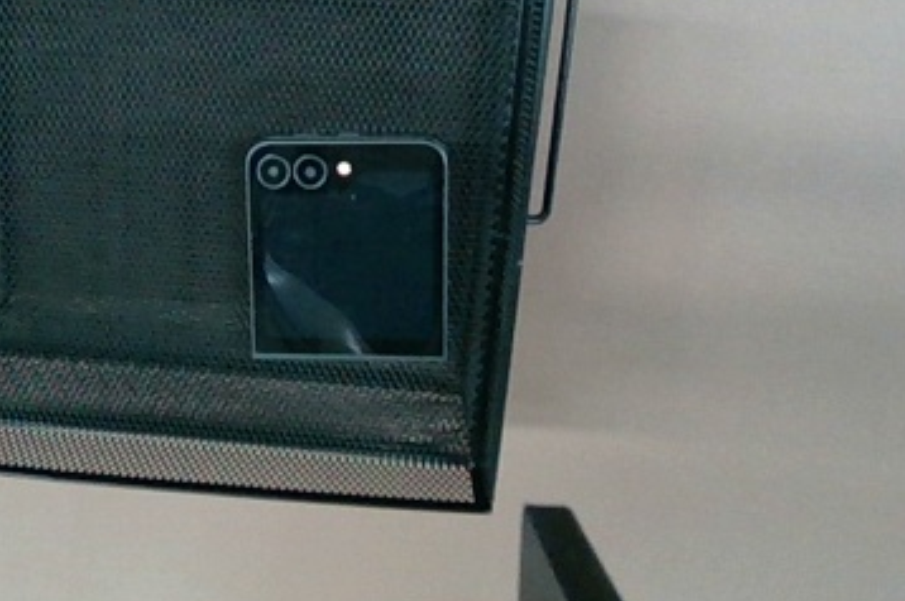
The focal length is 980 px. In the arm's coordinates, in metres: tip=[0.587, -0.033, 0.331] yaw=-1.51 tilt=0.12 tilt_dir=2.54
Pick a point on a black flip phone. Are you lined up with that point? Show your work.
Black flip phone: pixel (347, 208)
Going straight down, the gripper lands at: (312, 226)
Offset right in the picture ≈ 0.012 m
Offset up in the picture ≈ 0.007 m
Picture right, in the arm's axes = (cos(yaw), sin(yaw)) = (cos(-1.51), sin(-1.51)) = (0.061, -0.998)
Picture up, in the arm's axes = (-sin(yaw), cos(yaw)) = (0.998, 0.061)
Move = offset right · picture right + offset up · picture up = 0.012 · (0.061, -0.998) + 0.007 · (0.998, 0.061) = (0.008, -0.012) m
New position = tip + move = (0.587, -0.033) + (0.008, -0.012) = (0.595, -0.045) m
Distance to move = √(0.008² + (-0.012)²) = 0.014 m
Lined up (within 0.02 m)? 0.014 < 0.02, so yes
